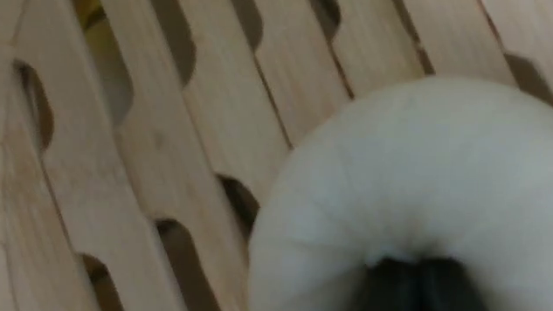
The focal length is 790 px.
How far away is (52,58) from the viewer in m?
0.16

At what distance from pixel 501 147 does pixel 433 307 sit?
27 mm

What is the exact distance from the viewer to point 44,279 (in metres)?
0.16

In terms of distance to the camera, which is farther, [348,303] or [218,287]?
[218,287]

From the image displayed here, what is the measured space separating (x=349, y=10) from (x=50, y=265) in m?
0.07

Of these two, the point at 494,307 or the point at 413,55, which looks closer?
the point at 494,307

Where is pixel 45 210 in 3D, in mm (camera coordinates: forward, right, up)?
(160, -43, -10)

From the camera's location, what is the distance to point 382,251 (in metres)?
0.11

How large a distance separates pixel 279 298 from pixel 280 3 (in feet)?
0.21

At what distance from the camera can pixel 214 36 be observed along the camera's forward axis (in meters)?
0.16

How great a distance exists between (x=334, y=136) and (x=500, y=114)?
2.6 centimetres

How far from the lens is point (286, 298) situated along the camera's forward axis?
11.9 centimetres

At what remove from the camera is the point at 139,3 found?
0.534 ft

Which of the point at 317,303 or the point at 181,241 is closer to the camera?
the point at 317,303

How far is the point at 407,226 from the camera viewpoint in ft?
0.37

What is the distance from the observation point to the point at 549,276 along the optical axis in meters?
0.10

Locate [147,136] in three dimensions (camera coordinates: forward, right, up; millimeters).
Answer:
(158, -25, 4)

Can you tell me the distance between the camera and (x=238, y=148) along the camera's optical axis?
6.19 inches

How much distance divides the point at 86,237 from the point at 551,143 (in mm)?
90

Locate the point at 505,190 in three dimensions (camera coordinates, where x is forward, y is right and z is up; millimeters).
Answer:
(109, 32, -5)
